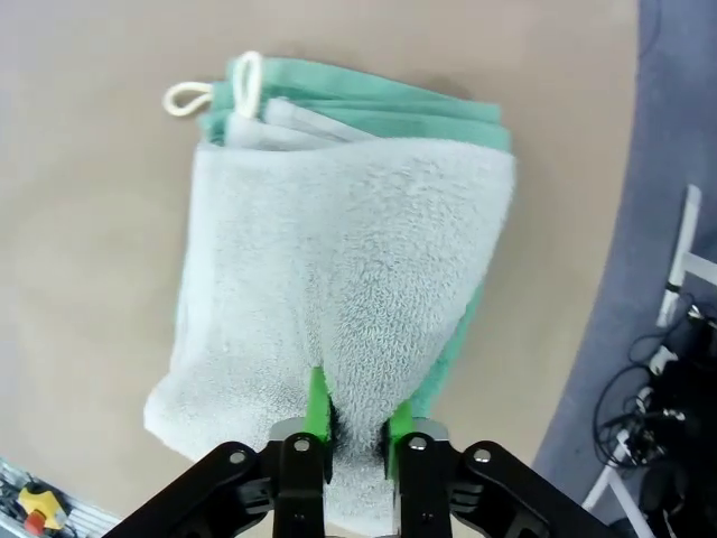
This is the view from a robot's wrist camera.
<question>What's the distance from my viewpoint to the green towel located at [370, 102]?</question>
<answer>0.202 m</answer>
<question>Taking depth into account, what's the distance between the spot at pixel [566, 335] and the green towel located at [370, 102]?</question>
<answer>0.192 m</answer>
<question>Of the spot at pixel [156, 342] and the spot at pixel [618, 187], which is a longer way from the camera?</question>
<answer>the spot at pixel [156, 342]</answer>
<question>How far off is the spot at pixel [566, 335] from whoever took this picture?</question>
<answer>0.246 m</answer>
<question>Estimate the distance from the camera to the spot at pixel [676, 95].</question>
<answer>0.940 m</answer>
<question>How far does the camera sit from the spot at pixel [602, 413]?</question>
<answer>1.281 m</answer>
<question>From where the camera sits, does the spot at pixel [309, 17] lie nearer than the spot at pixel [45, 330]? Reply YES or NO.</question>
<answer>YES</answer>
